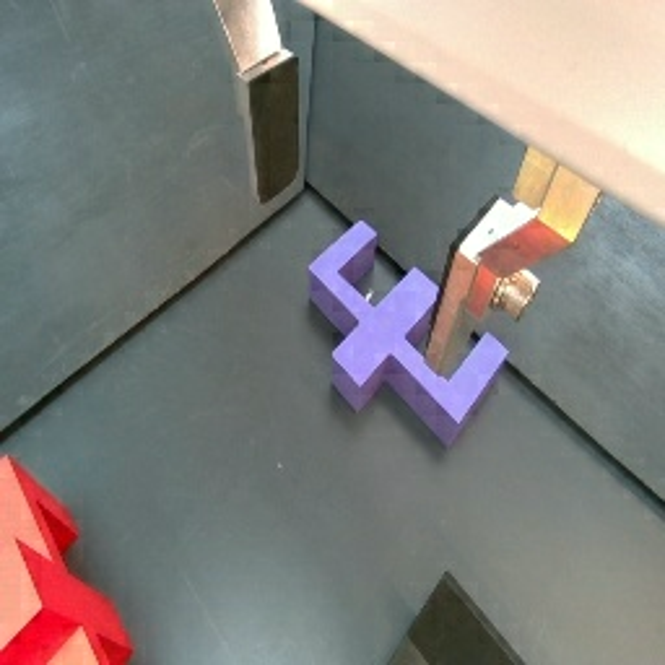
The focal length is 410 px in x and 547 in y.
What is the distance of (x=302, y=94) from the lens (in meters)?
0.422

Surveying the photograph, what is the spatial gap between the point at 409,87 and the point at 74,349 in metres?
0.336

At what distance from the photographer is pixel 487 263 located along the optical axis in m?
0.103

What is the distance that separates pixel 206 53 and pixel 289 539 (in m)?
0.319

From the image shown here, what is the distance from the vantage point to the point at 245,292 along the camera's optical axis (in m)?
0.373

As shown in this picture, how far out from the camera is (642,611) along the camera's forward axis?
255mm

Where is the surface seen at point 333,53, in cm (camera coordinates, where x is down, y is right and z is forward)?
(-21.6, 0.9, 41.3)

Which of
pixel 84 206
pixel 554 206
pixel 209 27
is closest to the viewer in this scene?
pixel 554 206

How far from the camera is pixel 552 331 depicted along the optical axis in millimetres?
315

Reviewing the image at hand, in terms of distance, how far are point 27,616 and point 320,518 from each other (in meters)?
0.167

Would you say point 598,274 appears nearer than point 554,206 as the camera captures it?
No

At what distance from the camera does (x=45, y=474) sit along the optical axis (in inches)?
11.56

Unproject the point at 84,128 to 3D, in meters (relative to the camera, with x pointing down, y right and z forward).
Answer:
(-0.122, -0.188, 0.316)

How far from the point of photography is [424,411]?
30.7 centimetres

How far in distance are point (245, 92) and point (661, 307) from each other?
11.88 inches

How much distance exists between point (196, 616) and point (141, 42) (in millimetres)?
332

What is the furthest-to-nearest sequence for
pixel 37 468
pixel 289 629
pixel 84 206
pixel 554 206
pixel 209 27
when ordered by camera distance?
pixel 209 27 > pixel 84 206 > pixel 37 468 > pixel 289 629 > pixel 554 206

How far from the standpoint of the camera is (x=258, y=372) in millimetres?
334

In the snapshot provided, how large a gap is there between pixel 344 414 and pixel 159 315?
17.8cm

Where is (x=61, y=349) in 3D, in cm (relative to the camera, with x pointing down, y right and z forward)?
(0.8, -20.7, 31.7)

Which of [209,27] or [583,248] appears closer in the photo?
[583,248]

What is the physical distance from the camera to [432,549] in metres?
0.272

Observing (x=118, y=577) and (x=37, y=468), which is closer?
(x=118, y=577)
